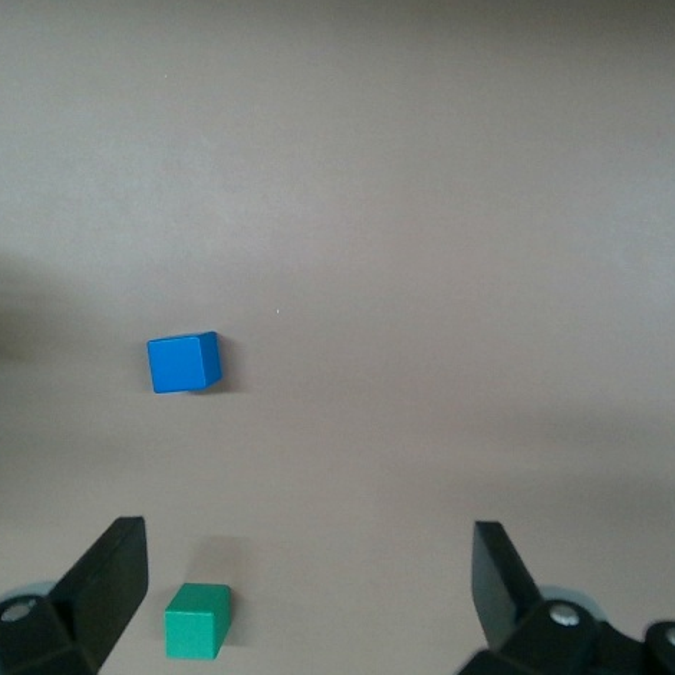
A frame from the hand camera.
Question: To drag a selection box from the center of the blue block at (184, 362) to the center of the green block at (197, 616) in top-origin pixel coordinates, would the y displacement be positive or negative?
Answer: positive

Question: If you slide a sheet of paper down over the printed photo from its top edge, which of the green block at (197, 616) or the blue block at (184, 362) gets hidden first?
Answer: the blue block

